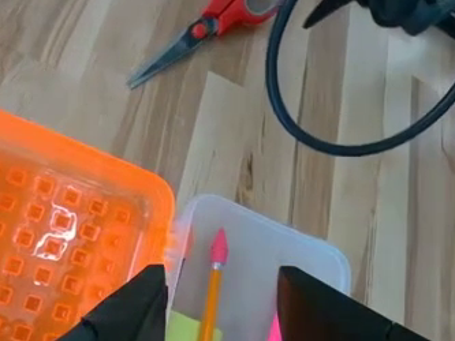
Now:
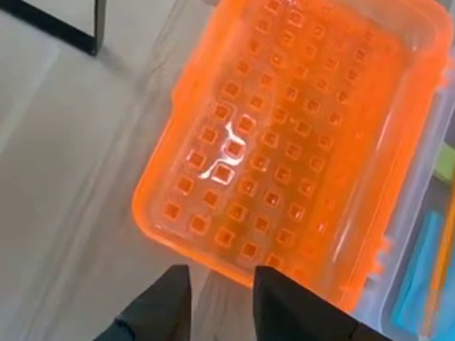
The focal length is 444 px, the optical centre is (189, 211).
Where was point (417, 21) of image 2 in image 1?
[139, 193]
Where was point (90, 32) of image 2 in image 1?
out of view
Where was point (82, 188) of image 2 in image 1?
out of view
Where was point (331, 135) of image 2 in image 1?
[58, 332]
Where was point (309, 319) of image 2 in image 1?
on the gripper
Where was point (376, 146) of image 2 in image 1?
hidden
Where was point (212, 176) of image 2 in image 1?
out of view
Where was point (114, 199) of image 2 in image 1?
out of view
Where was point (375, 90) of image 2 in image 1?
[107, 268]
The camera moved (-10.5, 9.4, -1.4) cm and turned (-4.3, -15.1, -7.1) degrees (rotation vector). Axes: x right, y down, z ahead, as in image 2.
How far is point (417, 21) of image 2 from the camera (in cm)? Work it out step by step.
Same point in image 1: (139, 193)
Lens distortion: small
Without the rotation = (139, 193) rotated by (4.3, 15.1, 7.1) degrees = (261, 160)
Parallax in x = 261 - 417 = -156 px
Pixels from centre = 261 - 189 = 72 px
Depth = (focal length * move right - pixels from centre * move ahead) / parallax = (444 * (-10.5) - 72 * (-1.4)) / (-156) = (-4662 - (-100.8)) / (-156) = -4561.2 / (-156) = 29.2 cm
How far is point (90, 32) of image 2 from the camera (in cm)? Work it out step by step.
Same point in image 1: out of view, so can't triangulate
Depth by eye ≈ 26.8 cm
